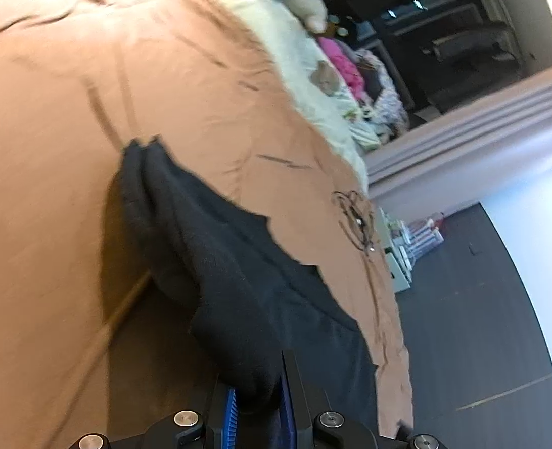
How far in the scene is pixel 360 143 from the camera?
1.762 meters

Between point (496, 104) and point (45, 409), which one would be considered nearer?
point (45, 409)

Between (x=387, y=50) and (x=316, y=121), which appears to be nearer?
(x=316, y=121)

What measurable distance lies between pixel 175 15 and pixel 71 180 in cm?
61.6

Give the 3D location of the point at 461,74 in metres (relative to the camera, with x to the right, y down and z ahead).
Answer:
(1.270, -1.090, 1.689)

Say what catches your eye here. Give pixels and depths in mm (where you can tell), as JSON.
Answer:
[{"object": "black garment", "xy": [254, 291]}, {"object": "brown bedspread", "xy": [1, 230], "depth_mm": 151}]

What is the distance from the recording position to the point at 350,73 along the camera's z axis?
1.593 metres

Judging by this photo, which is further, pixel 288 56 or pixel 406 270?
pixel 406 270

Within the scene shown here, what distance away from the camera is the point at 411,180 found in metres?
1.761

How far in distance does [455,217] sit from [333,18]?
1.561m

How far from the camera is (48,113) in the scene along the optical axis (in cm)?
22.3

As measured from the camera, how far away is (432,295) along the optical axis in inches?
68.47

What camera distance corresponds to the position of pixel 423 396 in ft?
4.521

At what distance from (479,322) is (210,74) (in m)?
1.762

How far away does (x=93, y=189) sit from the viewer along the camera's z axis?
239 millimetres

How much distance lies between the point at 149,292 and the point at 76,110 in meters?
0.203

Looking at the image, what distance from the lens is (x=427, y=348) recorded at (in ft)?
5.084

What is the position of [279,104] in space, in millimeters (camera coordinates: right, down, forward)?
(15, -354, 867)
